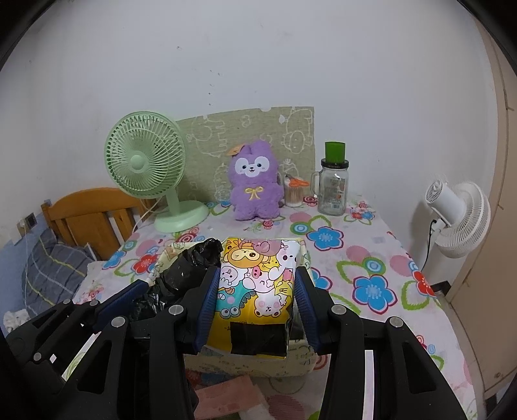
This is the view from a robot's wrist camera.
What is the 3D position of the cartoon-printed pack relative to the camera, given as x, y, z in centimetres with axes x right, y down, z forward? -0.1, 4.5, 10.0
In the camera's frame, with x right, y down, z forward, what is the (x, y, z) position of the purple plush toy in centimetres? -0.3, -6.7, 49.3
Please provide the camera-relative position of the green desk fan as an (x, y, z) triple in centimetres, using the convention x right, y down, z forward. -24.0, -15.7, 35.7
